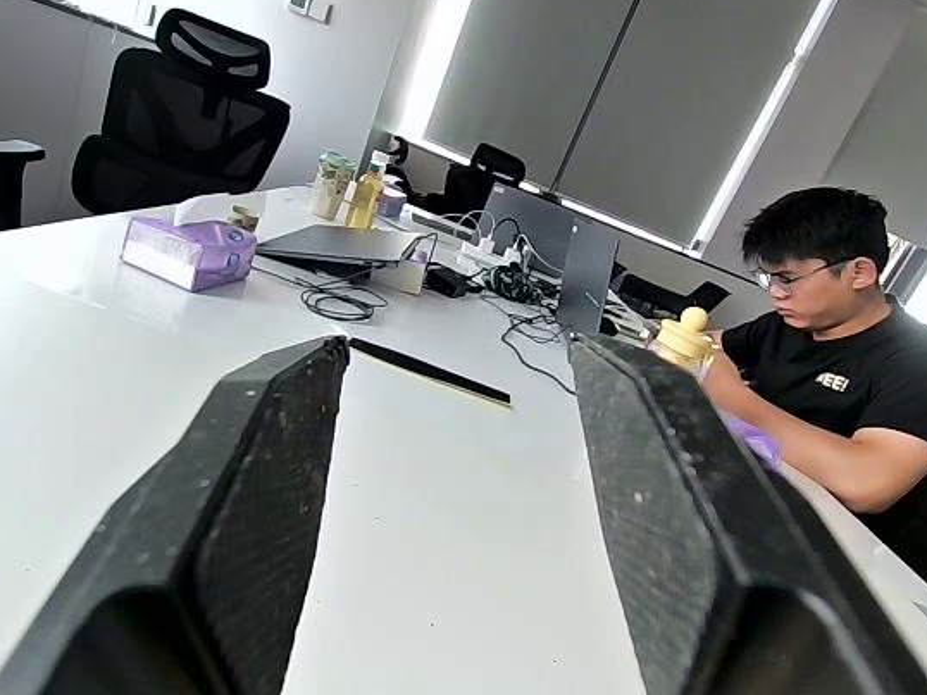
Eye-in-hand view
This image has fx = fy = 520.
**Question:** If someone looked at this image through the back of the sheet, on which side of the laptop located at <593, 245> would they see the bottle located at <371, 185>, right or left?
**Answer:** right

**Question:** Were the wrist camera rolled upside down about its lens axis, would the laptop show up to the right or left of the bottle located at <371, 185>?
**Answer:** left

